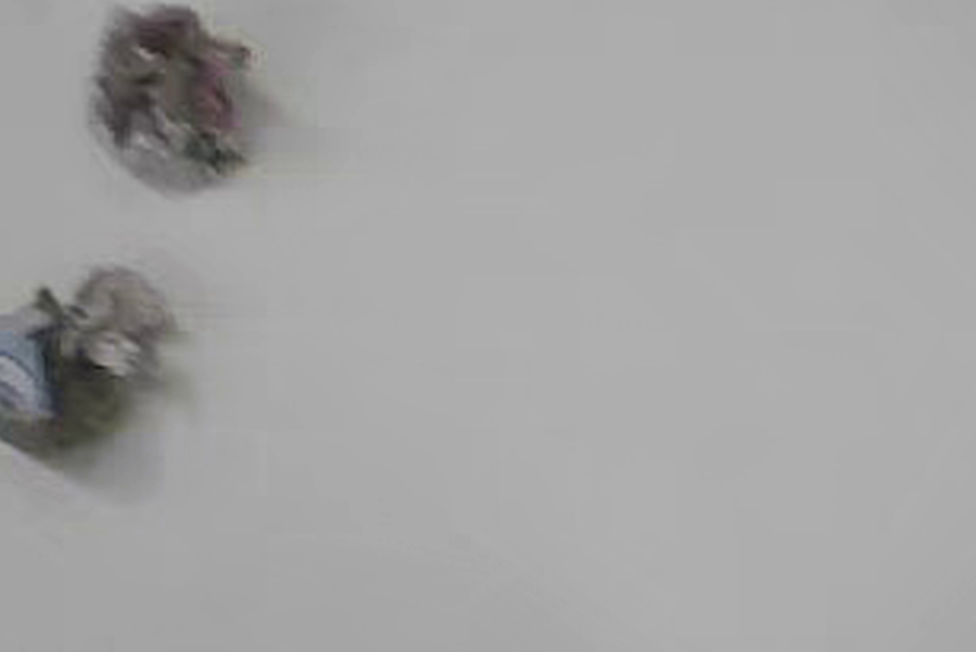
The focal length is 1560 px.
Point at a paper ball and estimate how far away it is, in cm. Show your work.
Position in the image: (170, 87)
Opposite edges: (173, 4), (173, 189)
Apparent span = 189 - 4 = 185 px
True span ≈ 4.0 cm
Distance = focal length · true span / apparent span = 1560 · 4.0 / 185 = 33.7 cm
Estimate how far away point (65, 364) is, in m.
0.306
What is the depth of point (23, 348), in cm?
30.2
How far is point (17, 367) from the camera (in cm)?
30.1
